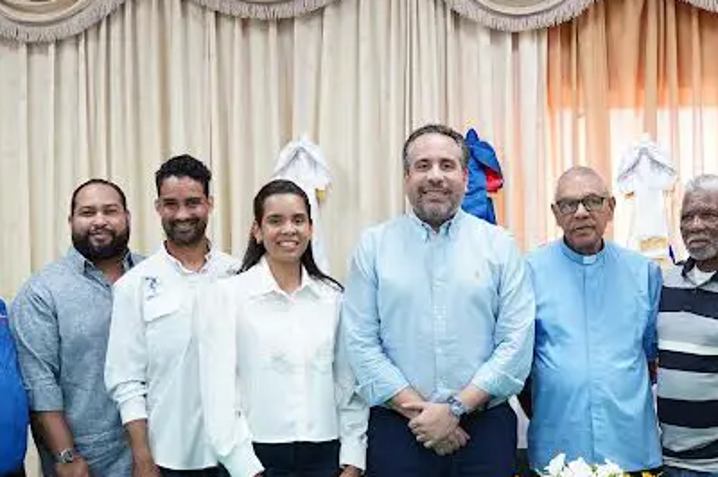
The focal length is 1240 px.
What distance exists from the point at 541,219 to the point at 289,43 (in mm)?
1338

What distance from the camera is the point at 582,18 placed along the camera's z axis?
5490mm

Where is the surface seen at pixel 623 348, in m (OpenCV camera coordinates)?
(0.70, 0.29, 3.24)

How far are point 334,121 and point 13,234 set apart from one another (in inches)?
57.7

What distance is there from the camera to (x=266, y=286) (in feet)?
11.1

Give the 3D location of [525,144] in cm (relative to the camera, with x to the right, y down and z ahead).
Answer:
(72, -41, 540)

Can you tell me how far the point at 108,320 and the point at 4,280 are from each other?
2.08 meters

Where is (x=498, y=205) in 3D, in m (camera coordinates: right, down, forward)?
(0.60, -0.14, 5.38)

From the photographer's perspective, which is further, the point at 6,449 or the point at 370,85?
the point at 370,85

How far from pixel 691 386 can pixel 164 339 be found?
1.45 m

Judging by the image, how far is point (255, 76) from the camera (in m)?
5.61

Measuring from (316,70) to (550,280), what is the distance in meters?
2.48

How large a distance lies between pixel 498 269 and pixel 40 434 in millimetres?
1421

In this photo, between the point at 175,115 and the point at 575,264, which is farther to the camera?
the point at 175,115

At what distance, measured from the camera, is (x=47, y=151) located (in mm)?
5673

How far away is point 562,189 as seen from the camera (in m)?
3.30

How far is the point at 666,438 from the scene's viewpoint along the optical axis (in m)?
3.20

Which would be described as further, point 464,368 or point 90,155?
point 90,155

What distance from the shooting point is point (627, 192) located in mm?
5265

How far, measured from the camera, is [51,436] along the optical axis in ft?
11.9

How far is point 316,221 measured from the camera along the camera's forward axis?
544cm
